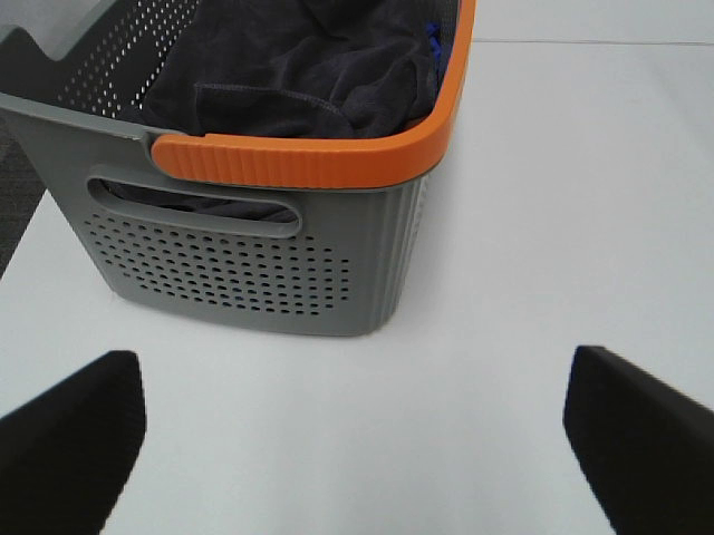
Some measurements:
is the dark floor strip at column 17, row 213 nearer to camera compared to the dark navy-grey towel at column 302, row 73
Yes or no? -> No
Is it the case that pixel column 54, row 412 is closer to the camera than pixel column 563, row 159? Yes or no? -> Yes
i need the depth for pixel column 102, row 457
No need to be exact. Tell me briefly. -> The depth is 4 in.
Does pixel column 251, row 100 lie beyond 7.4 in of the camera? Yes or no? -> Yes
